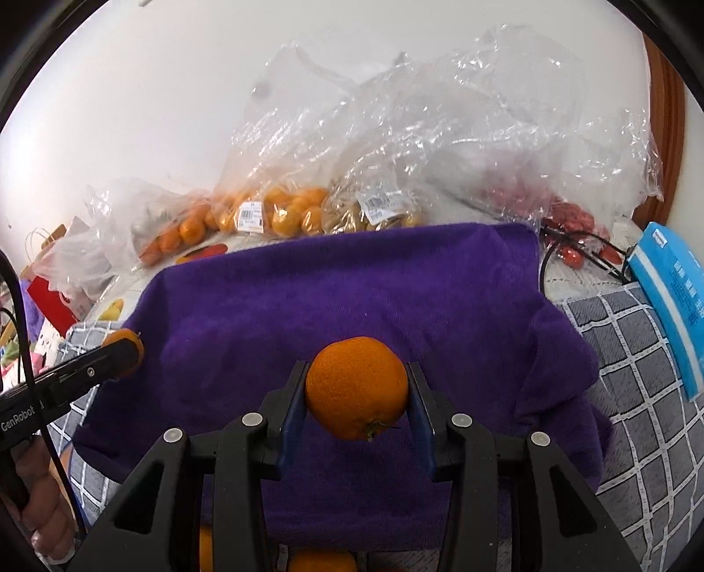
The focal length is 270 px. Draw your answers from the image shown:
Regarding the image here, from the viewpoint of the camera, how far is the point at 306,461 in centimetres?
12.6

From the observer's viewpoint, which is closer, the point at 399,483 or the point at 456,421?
the point at 456,421

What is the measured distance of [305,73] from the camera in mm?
195

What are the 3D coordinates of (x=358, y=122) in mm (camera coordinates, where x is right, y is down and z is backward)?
(1, -192, -249)

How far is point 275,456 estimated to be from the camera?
0.214 ft

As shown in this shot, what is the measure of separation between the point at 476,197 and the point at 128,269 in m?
0.520

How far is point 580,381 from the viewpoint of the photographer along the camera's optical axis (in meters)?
0.095

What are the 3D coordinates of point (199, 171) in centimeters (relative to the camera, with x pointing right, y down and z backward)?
(-26.1, -21.3, -35.5)

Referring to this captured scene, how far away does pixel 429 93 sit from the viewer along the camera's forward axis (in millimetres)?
173

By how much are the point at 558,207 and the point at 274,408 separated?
310 mm

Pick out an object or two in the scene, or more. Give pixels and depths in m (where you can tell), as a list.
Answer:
- purple towel [343, 291]: 0.215 m
- blue packet [673, 299]
- larger orange [357, 387]: 0.091 m

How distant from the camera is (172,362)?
18.7 centimetres

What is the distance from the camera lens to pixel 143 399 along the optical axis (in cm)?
16.1

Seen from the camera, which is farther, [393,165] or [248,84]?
[248,84]

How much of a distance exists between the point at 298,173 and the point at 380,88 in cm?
14.0

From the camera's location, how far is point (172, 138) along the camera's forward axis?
312mm

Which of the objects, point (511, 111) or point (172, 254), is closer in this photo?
point (511, 111)

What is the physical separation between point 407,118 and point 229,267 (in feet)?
0.711
